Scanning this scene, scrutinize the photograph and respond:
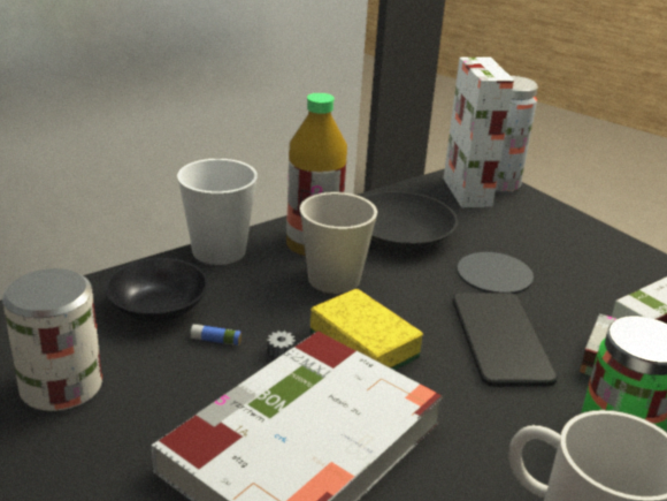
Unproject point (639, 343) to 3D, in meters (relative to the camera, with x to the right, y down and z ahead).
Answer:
(0.257, 0.078, 0.693)

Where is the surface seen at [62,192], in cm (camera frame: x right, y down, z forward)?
(-39.8, -8.5, 119.3)

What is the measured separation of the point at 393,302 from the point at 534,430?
30.4 centimetres

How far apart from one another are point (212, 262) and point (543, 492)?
0.469m

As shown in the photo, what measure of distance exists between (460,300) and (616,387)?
0.784 ft

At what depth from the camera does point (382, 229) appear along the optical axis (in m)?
1.043

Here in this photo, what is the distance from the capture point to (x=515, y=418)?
2.480ft

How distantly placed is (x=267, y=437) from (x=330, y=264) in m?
0.265

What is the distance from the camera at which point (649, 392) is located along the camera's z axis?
26.97 inches

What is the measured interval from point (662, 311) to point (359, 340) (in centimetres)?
32.3

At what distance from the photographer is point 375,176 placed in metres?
2.642

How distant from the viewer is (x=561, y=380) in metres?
0.807

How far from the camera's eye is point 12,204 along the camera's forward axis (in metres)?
1.153

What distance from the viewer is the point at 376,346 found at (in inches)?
30.94

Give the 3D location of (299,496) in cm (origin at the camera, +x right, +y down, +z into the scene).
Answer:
(-2.6, 18.6, 61.9)

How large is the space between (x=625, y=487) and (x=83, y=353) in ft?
1.521

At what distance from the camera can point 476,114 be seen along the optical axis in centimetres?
104.7

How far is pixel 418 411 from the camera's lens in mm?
709
